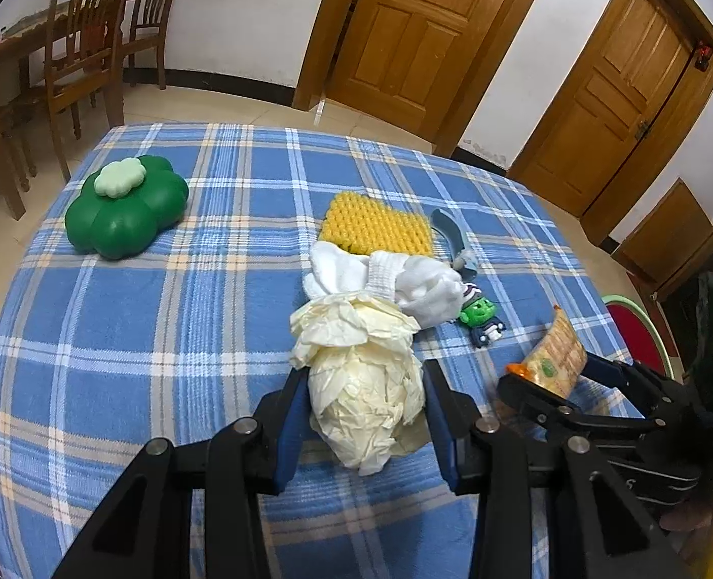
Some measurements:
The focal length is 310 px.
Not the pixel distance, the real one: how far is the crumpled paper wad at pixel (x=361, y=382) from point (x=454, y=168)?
13.4 inches.
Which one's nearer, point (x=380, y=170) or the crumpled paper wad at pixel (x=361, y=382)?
The crumpled paper wad at pixel (x=361, y=382).
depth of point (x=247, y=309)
6.6 inches.
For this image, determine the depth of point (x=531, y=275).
10.5 inches.
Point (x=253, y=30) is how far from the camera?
49.0 inches.
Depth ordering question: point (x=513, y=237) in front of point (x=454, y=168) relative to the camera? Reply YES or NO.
YES.
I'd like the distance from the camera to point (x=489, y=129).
58.2 inches.
